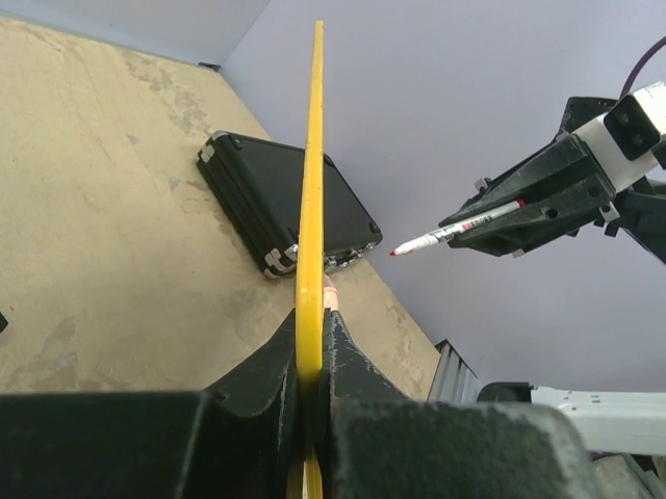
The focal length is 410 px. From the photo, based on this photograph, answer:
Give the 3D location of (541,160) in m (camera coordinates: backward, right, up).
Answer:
(-0.319, 0.160, 0.073)

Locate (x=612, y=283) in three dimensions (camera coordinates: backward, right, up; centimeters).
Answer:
(-67.1, 45.6, -5.1)

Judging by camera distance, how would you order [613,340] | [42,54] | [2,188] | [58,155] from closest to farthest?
[2,188]
[58,155]
[42,54]
[613,340]

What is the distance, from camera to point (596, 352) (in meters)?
0.70

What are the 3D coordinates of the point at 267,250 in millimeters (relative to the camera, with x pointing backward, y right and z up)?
(-504, -89, 3)

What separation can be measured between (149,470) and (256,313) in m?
0.45

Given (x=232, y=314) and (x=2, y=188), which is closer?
(x=2, y=188)

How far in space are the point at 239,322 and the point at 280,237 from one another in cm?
11.6

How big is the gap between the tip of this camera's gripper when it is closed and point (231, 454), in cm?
10.6

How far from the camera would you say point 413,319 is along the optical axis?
2.664 feet

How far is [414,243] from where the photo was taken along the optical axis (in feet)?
0.97

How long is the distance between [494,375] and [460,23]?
0.64 m

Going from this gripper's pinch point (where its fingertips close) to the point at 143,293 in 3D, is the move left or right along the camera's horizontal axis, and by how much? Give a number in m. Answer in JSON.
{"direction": "left", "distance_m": 0.172}

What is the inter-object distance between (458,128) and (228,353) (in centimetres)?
54.3

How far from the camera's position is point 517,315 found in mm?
738

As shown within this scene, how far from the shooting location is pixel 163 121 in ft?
1.85

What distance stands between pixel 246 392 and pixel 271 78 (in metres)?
0.84

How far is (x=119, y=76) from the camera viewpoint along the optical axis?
550 mm

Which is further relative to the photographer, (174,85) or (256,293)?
(174,85)

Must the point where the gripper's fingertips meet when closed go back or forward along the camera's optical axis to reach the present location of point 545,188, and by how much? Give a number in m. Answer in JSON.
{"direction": "forward", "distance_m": 0.180}

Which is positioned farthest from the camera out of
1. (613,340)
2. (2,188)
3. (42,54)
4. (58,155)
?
(613,340)

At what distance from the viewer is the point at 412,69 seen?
0.71 meters

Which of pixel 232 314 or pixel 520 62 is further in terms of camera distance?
pixel 520 62

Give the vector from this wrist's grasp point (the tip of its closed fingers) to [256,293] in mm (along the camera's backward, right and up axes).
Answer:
(-339, -92, -25)

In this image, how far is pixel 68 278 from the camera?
0.33m

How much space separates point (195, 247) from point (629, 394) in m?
0.51

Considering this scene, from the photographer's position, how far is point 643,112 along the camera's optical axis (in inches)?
11.10
